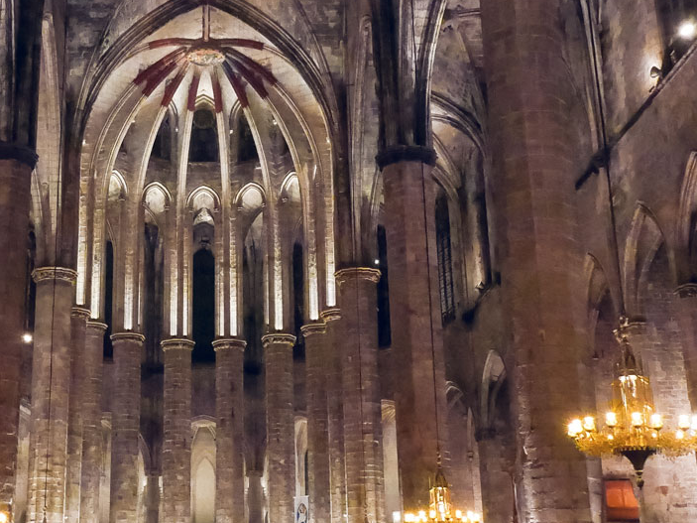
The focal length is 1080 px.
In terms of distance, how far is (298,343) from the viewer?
132 feet

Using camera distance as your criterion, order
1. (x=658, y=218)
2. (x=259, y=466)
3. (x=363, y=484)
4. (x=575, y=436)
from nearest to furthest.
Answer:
(x=575, y=436) → (x=658, y=218) → (x=363, y=484) → (x=259, y=466)

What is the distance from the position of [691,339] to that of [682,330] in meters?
0.26

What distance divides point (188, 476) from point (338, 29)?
51.8 ft

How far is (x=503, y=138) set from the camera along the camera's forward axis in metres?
13.9

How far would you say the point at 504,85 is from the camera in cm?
1400

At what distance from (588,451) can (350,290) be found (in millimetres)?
17051

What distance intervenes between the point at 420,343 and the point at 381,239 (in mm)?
16369

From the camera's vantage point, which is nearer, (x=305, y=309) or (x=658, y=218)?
(x=658, y=218)

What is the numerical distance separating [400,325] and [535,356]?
9670 mm

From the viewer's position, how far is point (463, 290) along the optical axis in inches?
1286

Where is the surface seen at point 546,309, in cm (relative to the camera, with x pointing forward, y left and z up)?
(1315, -229, -56)

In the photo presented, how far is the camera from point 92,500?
32151 millimetres

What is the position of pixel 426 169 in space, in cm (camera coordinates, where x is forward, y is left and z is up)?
(2374, -164, 199)

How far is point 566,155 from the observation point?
546 inches

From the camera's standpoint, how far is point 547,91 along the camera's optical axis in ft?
45.4

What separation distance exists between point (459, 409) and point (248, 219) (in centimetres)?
1253

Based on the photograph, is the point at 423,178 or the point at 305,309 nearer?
the point at 423,178

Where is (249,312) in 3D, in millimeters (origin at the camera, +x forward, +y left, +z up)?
(42227, 3916, -1981)

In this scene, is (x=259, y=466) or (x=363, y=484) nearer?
(x=363, y=484)

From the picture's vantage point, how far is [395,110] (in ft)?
78.6

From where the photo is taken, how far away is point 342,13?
30.3 metres

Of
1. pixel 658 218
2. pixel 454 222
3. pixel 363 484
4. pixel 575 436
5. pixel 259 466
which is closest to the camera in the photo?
pixel 575 436
